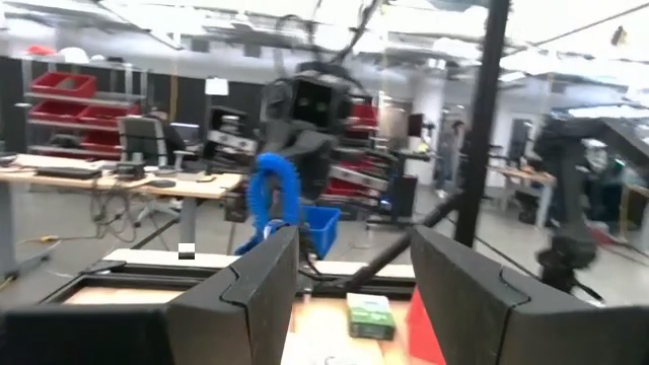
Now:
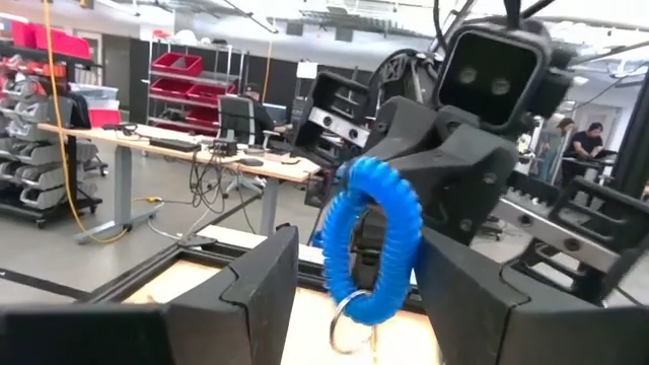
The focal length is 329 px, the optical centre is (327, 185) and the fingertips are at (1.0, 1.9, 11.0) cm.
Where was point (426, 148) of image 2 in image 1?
[289, 145]
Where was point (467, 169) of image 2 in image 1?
[311, 153]
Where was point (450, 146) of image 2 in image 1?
[301, 142]
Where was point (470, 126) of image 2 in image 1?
[310, 130]
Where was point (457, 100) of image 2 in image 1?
[302, 115]
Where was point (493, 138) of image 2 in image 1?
[322, 135]
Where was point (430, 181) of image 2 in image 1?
[297, 161]
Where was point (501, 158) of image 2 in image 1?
[327, 145]
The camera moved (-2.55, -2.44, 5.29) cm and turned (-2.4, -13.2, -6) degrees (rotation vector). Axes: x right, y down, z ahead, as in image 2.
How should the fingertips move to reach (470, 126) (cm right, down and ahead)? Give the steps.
Same point in image 1: (310, 130)
Lens distortion: small
Without the rotation = (310, 130) rotated by (2.4, 13.2, 6) degrees = (393, 117)
Parallax in x = 393 - 470 = -77 px
Pixels from centre = 393 - 327 = 66 px
Depth = (focal length * move right - pixels from centre * move ahead) / parallax = (329 * (-2.55) - 66 * 5.29) / (-77) = (-838.95 - 349.14) / (-77) = -1188.09 / (-77) = 15.4 cm
Right of the camera = (x - centre x) * depth / focal length = (470 - 327) * 15.4 / 329 = 6.7 cm
Down from the camera = (y - centre y) * depth / focal length = (126 - 185) * 15.4 / 329 = -2.8 cm
Offset = (right, down, depth) - fingertips = (6.7, -2.8, 15.4) - (1.0, 1.9, 11.0) = (5.7, -4.7, 4.4) cm
Between the fingers? no
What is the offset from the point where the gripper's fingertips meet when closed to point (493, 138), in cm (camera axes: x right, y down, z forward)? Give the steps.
Same point in image 1: (322, 135)
Lens distortion: small
Without the rotation = (322, 135) rotated by (2.4, 13.2, 6) degrees = (405, 123)
Parallax in x = 405 - 493 = -88 px
Pixels from centre = 405 - 327 = 78 px
Depth = (focal length * move right - pixels from centre * move ahead) / parallax = (329 * (-2.55) - 78 * 5.29) / (-88) = (-838.95 - 412.62) / (-88) = -1251.57 / (-88) = 14.2 cm
Right of the camera = (x - centre x) * depth / focal length = (493 - 327) * 14.2 / 329 = 7.2 cm
Down from the camera = (y - centre y) * depth / focal length = (138 - 185) * 14.2 / 329 = -2.0 cm
Offset = (right, down, depth) - fingertips = (7.2, -2.0, 14.2) - (1.0, 1.9, 11.0) = (6.2, -3.9, 3.2) cm
Between the fingers? no
